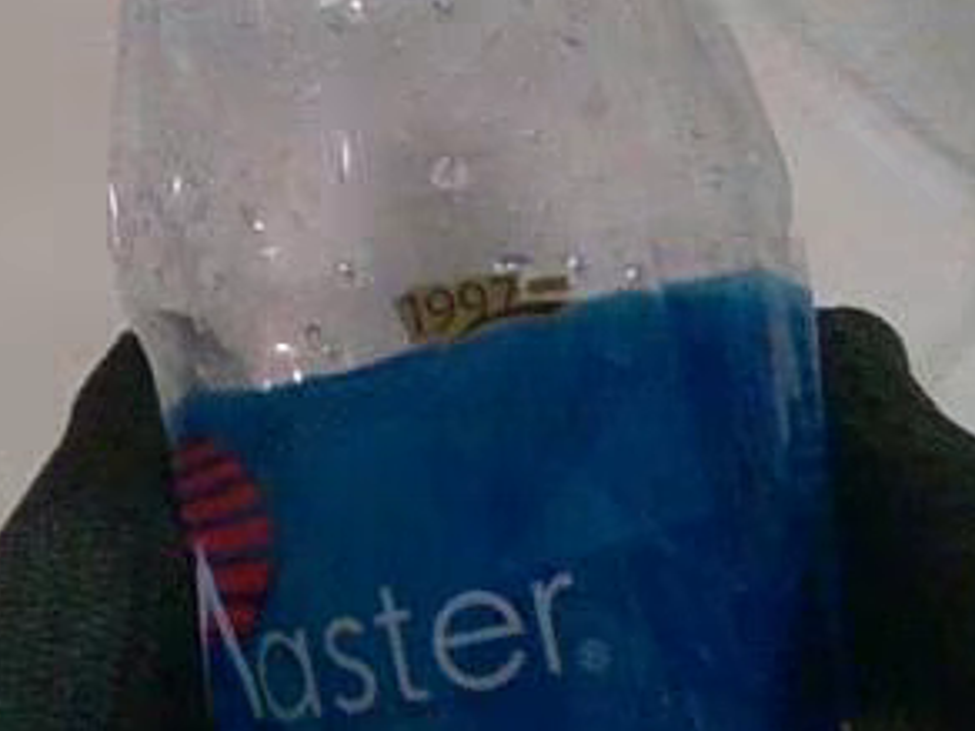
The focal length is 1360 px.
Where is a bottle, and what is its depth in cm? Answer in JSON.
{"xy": [465, 298], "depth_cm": 7.4}
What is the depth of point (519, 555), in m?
0.068
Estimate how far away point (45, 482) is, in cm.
8.1
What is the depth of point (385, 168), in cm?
7.9
